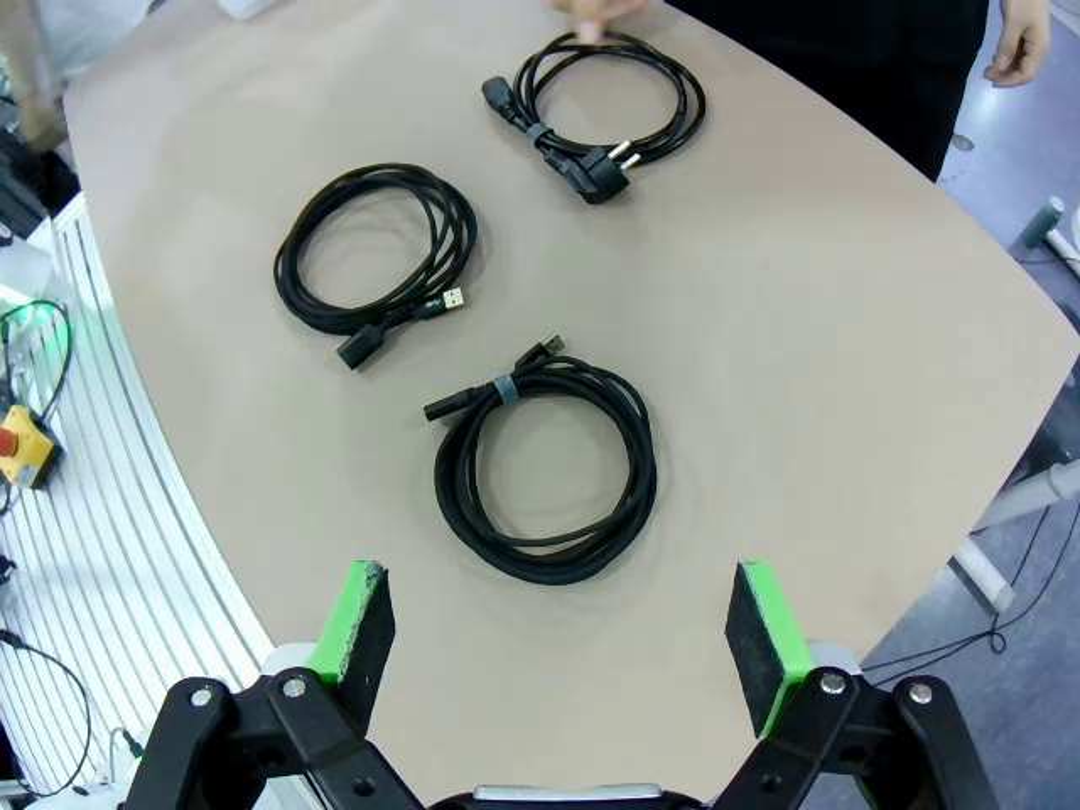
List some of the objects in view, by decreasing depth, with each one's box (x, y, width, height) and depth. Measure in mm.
coiled black power cord: [275, 164, 203, 204], 408 mm
coiled black power cord: [483, 32, 224, 172], 400 mm
coiled black power cord: [425, 336, 231, 250], 339 mm

